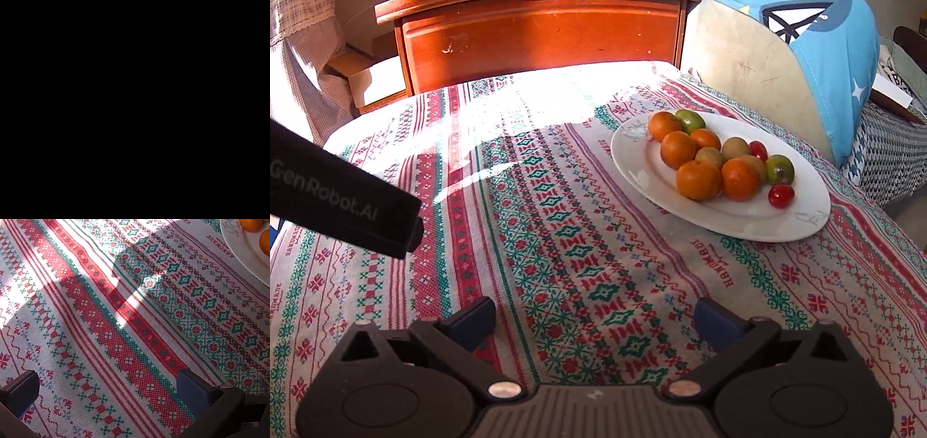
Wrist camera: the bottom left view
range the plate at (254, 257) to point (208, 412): 0.221m
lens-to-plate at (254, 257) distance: 0.247m
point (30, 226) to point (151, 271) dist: 0.177m
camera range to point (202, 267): 0.251m
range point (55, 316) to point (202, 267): 0.154m
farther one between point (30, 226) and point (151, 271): point (30, 226)
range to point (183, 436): 0.070m
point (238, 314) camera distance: 0.224m
